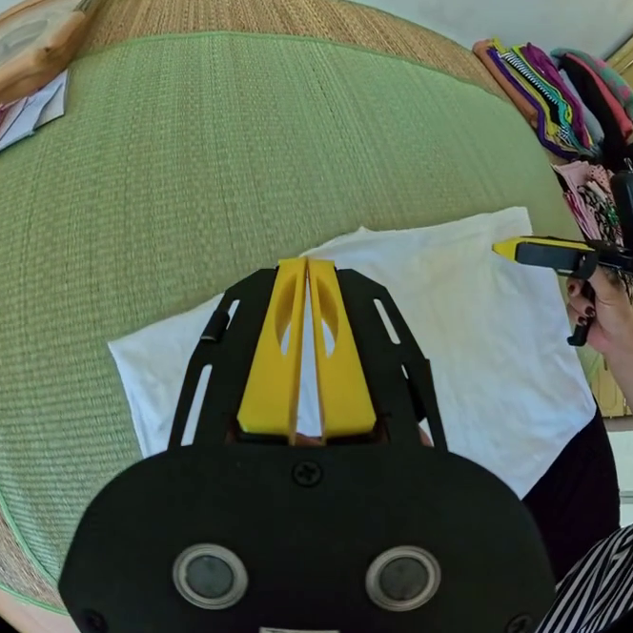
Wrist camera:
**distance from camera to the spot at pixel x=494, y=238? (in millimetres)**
About 391 millimetres.

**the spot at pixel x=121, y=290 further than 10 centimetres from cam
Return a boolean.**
true

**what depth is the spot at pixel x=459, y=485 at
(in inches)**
About 2.0 inches.

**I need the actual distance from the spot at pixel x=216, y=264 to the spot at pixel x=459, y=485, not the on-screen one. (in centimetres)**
My estimate is 26.8 centimetres.

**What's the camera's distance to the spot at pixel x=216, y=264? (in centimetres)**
Looks like 26.2 centimetres.

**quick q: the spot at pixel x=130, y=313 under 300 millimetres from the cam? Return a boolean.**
true

